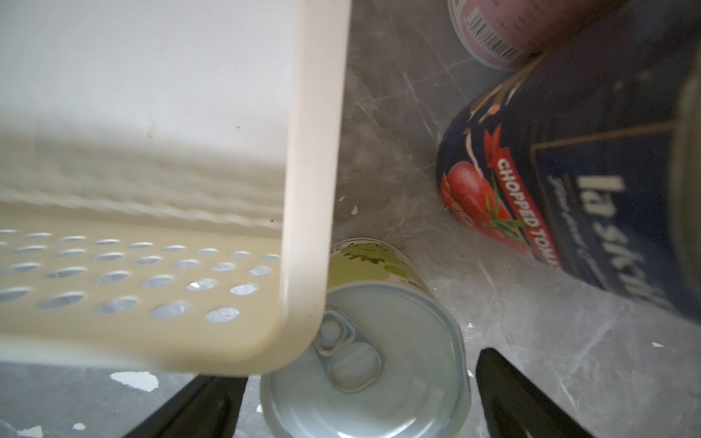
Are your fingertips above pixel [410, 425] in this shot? yes
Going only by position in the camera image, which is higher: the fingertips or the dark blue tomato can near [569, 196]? the dark blue tomato can near [569, 196]
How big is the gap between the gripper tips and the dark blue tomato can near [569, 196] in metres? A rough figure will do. 0.08 meters
